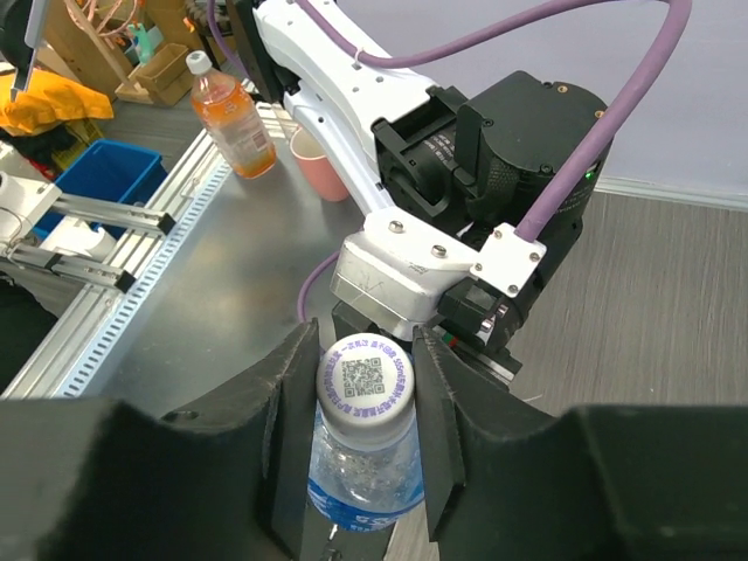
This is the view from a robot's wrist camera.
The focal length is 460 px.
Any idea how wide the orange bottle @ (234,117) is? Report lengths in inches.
3.1 inches
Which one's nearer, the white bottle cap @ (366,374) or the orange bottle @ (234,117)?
The white bottle cap
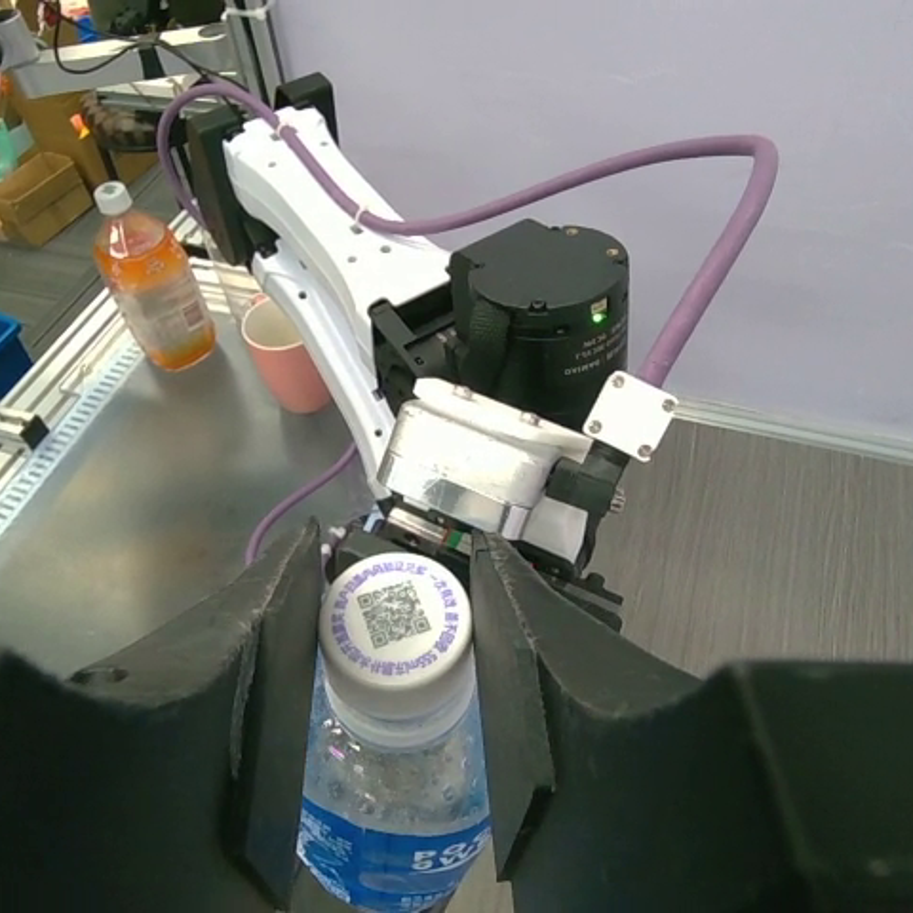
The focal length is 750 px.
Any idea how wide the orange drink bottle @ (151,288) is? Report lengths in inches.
3.2 inches
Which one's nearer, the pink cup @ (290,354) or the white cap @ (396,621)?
The white cap
